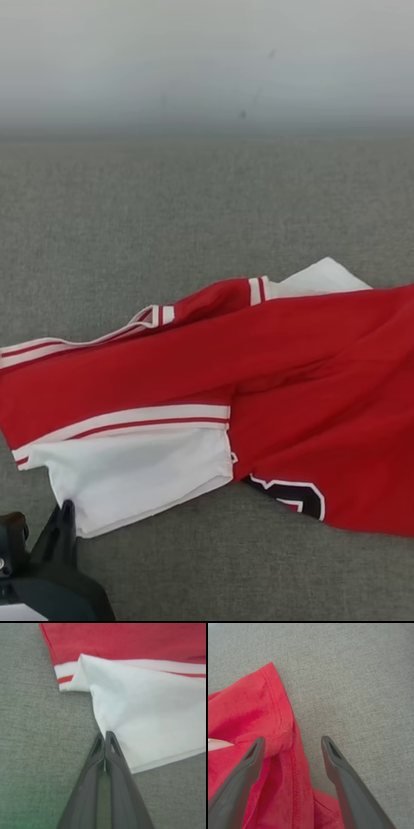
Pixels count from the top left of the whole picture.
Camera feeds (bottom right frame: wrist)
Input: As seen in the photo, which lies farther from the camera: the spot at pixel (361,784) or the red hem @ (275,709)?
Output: I think the red hem @ (275,709).
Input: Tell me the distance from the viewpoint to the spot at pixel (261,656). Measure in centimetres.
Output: The spot at pixel (261,656) sits about 18.5 centimetres away.
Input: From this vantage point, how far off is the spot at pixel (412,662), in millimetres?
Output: 159 millimetres or so.
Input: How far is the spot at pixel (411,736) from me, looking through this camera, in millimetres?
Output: I'd estimate 135 millimetres.
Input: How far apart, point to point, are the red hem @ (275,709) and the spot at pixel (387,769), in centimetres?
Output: It comes to 12.6 centimetres.
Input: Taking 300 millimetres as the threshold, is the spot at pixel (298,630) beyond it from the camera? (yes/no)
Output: no
